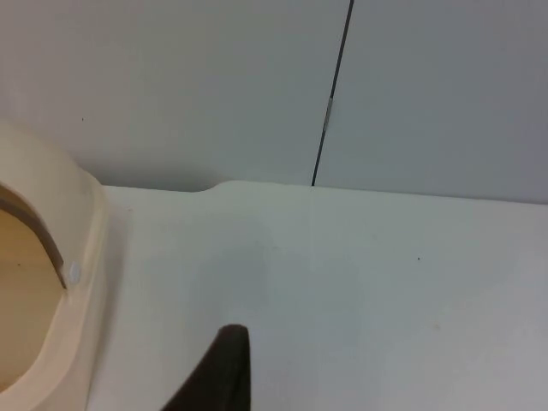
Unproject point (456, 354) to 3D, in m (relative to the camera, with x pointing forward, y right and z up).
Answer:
(0.554, 0.194, -0.141)

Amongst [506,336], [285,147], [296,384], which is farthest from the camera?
[285,147]

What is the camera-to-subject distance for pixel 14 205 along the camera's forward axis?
0.34m

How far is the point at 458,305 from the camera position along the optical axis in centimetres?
59.7

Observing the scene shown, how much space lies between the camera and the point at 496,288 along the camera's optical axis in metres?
0.62

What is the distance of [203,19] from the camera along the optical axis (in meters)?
0.53

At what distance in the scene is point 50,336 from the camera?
1.237 feet

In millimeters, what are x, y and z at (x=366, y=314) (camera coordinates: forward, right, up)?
(576, 104, -104)

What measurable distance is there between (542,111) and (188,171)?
0.43 meters

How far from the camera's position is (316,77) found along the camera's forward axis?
0.57 metres

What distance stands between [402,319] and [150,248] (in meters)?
0.30

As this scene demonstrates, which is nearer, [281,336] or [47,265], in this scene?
[47,265]

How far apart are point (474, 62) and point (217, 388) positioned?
0.56 metres

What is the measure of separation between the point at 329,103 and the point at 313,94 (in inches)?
0.87

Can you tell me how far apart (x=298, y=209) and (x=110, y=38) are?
0.30 meters

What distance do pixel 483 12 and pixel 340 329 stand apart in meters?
0.35

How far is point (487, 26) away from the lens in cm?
52.6

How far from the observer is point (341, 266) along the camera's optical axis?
0.62 meters

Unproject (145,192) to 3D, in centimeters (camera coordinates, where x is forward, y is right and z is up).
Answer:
(67.1, -16.3, 3.6)

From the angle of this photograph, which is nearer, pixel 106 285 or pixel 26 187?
pixel 26 187

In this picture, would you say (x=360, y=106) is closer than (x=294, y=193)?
Yes

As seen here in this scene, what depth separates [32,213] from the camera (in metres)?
0.35

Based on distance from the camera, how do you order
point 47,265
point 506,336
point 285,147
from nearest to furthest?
point 47,265, point 506,336, point 285,147
